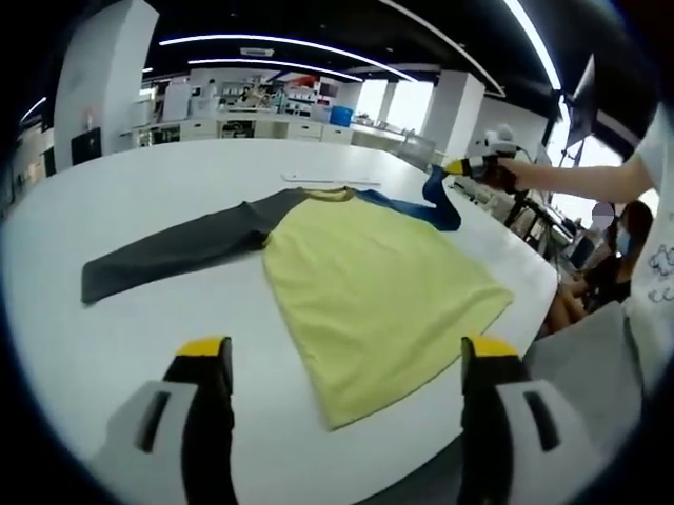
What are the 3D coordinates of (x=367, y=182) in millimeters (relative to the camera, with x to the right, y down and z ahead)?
(65, -192, 640)

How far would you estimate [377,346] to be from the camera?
20.7 centimetres

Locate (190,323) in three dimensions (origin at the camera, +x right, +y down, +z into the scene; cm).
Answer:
(-15.6, 7.7, 17.3)

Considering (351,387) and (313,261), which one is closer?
(351,387)

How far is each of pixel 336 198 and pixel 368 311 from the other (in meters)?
0.305

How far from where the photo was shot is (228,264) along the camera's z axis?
255 mm

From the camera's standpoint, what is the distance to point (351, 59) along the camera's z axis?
4541 millimetres

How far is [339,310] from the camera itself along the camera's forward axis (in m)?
0.236

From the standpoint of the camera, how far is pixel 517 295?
0.338 meters

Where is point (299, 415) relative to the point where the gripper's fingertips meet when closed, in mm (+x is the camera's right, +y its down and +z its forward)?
(-34, 84, 13)

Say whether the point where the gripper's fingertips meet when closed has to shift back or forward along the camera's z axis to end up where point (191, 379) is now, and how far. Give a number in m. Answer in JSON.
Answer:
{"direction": "back", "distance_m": 0.065}

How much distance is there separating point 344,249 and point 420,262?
127 millimetres

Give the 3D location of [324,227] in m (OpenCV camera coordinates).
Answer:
(-0.034, -0.032, 0.371)

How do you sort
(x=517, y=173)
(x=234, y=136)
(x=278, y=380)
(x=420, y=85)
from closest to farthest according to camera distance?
(x=278, y=380)
(x=517, y=173)
(x=234, y=136)
(x=420, y=85)

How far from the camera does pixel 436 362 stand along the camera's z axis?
0.661 ft

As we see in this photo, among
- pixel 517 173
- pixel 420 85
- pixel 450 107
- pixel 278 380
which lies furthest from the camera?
pixel 420 85

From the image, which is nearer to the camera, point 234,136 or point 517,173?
point 517,173

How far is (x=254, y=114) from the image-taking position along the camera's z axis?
234.9 cm

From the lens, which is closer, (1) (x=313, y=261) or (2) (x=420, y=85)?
(1) (x=313, y=261)

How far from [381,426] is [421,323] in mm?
134

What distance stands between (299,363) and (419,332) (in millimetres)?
137

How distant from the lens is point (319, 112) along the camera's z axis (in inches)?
104.19

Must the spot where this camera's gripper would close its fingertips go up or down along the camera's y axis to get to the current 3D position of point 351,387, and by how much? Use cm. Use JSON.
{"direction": "down", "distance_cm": 7.3}

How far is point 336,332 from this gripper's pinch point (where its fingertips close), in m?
0.095

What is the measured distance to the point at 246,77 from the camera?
463.8cm

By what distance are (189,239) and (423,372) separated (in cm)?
34.6

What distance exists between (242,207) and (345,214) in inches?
7.78
